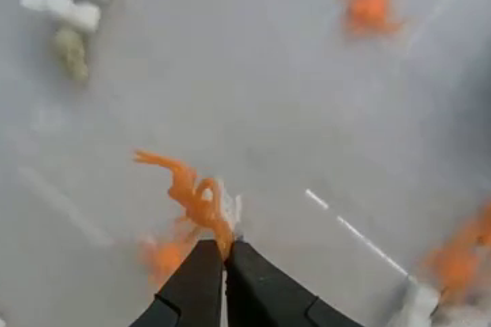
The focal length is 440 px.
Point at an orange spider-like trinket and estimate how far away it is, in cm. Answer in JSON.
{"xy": [464, 263], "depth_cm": 19.5}
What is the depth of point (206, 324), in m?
0.067
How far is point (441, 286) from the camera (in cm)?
19.5
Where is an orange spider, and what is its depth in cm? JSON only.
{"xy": [368, 12], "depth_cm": 20.6}
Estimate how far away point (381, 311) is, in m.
0.195
